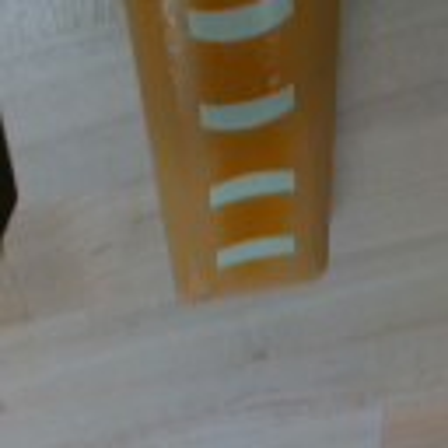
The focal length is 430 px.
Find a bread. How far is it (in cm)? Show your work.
Location: (236, 141)
Edges: (152, 150), (330, 150)
Apparent span = 330 − 152 = 178 px
Real span ≈ 4.5 cm
Distance from the camera = focal length × real span / apparent span = 430 × 4.5 / 178 = 10.9 cm
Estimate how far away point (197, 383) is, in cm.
18.2
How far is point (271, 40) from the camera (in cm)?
9.1
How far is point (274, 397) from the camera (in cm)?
18.9
